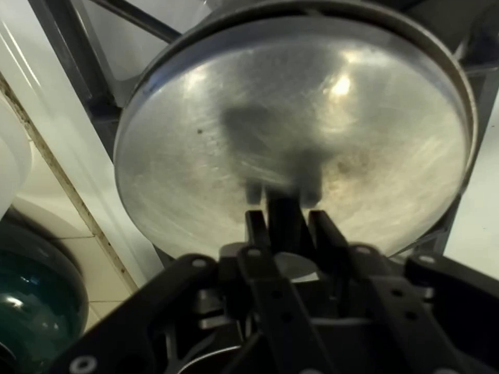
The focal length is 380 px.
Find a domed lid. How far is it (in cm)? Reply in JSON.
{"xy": [206, 171], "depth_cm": 15.7}
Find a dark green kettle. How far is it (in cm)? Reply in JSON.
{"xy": [24, 296], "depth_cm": 31.7}
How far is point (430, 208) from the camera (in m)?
0.169
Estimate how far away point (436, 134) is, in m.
0.141
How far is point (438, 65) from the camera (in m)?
0.131
